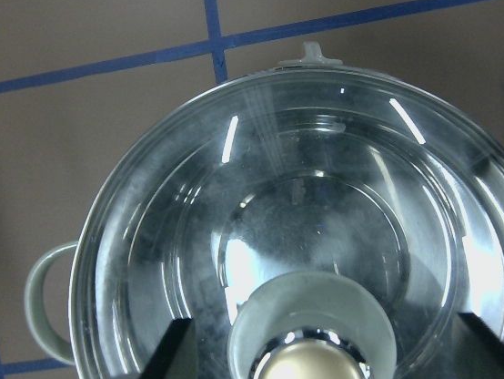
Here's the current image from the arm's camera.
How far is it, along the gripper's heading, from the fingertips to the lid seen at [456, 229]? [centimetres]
9.0 cm.

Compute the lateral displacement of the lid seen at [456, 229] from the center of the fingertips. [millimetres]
Right: 86 mm.

